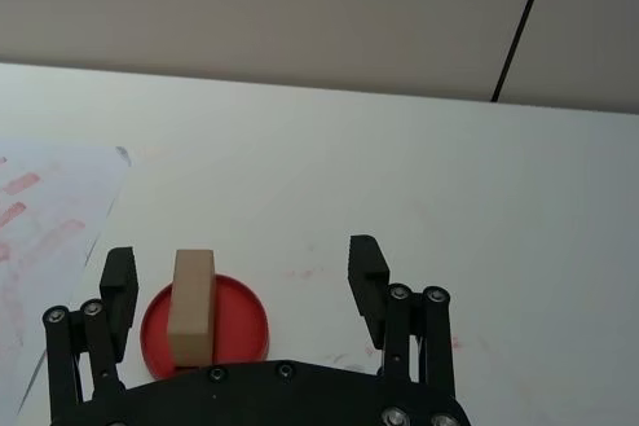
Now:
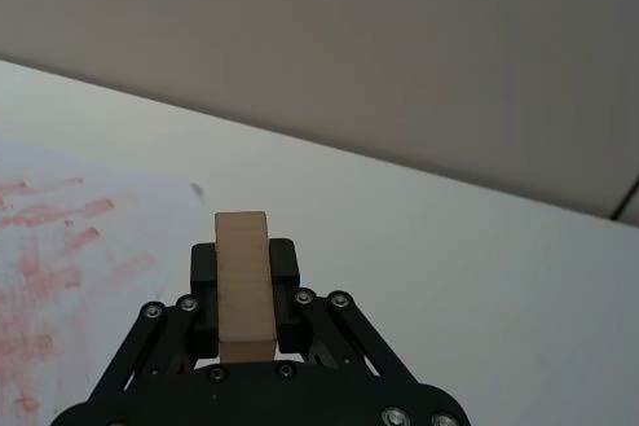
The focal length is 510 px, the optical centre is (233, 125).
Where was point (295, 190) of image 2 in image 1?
[218, 139]
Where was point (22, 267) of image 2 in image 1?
out of view
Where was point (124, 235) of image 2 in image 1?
[51, 204]
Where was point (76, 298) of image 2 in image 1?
[6, 271]
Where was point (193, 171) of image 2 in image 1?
[116, 135]
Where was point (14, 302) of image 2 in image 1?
out of view
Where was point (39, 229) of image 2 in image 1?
out of view
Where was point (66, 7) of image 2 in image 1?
out of view
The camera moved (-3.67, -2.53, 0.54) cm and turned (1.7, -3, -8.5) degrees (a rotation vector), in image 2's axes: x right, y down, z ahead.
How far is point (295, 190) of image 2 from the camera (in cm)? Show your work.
In image 1: (218, 139)
Lens distortion: small
Corrected for the turn = (218, 139) rotated by (-1.7, 3, 8.5) degrees = (242, 154)
Shift in x = 242 − 295 = -53 px
Pixels from centre = 242 − 233 = 9 px
Depth = (focal length × move right − pixels from centre × move ahead) / shift = (510 × (-3.67) − 9 × 0.54) / (-53) = (-1871.7 − 4.86) / (-53) = -1876.56 / (-53) = 35.4 cm
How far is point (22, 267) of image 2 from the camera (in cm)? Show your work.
In image 1: out of view, so can't triangulate
Estimated depth ≈ 29.9 cm
